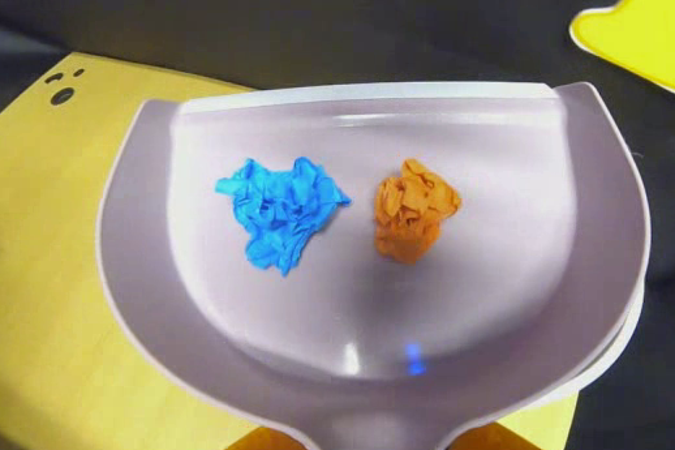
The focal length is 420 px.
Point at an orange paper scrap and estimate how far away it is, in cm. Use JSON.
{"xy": [417, 200], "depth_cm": 14.9}
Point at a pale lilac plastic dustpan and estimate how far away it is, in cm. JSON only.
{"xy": [370, 354], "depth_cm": 13.3}
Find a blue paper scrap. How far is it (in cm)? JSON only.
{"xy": [289, 200], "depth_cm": 15.3}
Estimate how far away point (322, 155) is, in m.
0.158
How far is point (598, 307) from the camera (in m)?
0.113
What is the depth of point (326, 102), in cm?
15.6
